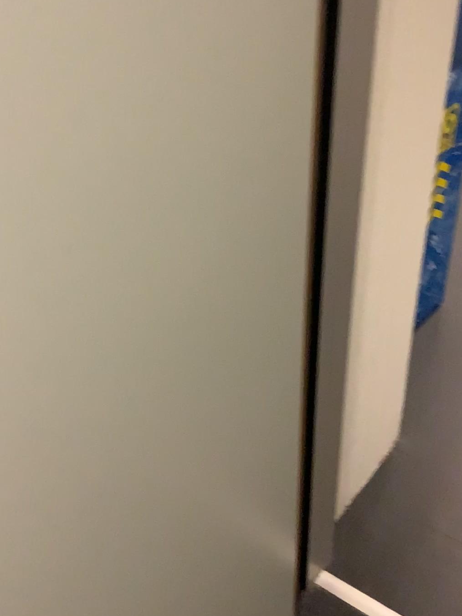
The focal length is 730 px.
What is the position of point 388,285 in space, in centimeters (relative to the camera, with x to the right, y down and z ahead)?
(33, -5, 152)

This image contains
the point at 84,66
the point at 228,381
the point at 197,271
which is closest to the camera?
the point at 84,66

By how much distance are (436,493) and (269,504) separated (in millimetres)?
783

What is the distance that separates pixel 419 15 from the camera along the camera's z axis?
1.23m

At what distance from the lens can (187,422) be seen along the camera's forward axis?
952 millimetres

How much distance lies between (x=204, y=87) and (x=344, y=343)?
2.19 ft

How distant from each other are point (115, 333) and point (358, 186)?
0.54m

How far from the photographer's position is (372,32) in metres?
1.00

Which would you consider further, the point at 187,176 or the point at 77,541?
the point at 77,541

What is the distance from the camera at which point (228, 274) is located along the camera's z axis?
902mm

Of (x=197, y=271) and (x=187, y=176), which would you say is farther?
(x=197, y=271)

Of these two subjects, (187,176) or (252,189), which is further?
(252,189)

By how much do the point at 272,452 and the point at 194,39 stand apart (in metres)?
0.68

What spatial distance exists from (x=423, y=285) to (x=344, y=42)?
132cm

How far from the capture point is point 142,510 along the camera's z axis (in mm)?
946

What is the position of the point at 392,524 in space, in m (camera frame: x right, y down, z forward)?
(0.38, 0.51, 1.78)

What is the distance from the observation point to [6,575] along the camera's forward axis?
0.78 m

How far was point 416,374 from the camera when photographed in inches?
87.7

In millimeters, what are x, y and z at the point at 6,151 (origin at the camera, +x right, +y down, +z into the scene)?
(-188, -130, 594)

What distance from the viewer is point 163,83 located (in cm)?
69

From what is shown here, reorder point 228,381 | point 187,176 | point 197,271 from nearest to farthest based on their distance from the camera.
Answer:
point 187,176 < point 197,271 < point 228,381

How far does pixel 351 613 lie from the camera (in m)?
1.57

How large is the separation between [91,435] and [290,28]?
53 cm
